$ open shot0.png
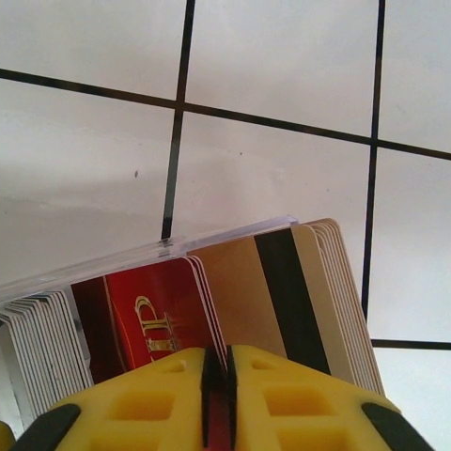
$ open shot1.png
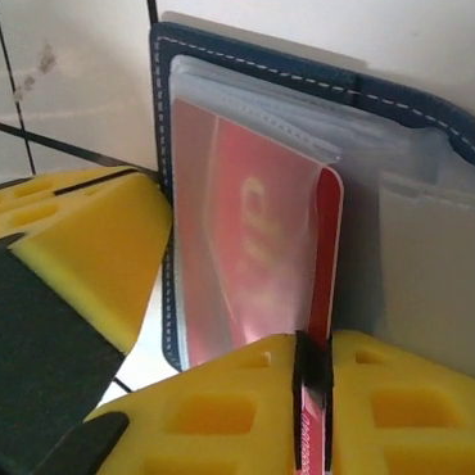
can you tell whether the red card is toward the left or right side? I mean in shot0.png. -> left
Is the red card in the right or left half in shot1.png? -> right
